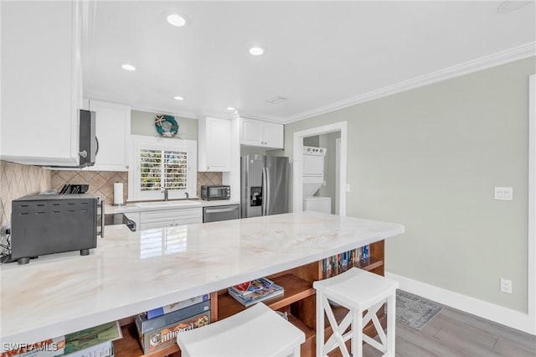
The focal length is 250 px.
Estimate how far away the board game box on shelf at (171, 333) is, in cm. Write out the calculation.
Edge pixels: (141, 345), (210, 319)
Real size ≈ 29.4 cm
Size in pixels = √((210 - 141)² + (345 - 319)²) = 74 px
Distance = focal length × real size / size in pixels = 250 × 29.4 / 74 = 99.3 cm
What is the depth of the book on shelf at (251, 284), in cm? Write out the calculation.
Edge pixels: (229, 290), (268, 279)
Real size ≈ 22.9 cm
Size in pixels = √((268 - 229)² + (290 - 279)²) = 41 px
Distance = focal length × real size / size in pixels = 250 × 22.9 / 41 = 139.6 cm
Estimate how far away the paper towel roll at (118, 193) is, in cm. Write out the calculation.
Edge pixels: (118, 182), (118, 205)
Real size ≈ 33.0 cm
Size in pixels = 205 - 182 = 23 px
Distance = focal length × real size / size in pixels = 250 × 33.0 / 23 = 358.7 cm
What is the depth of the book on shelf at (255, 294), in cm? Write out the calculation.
Edge pixels: (234, 298), (279, 285)
Real size ≈ 25.0 cm
Size in pixels = √((279 - 234)² + (298 - 285)²) = 47 px
Distance = focal length × real size / size in pixels = 250 × 25.0 / 47 = 133.0 cm
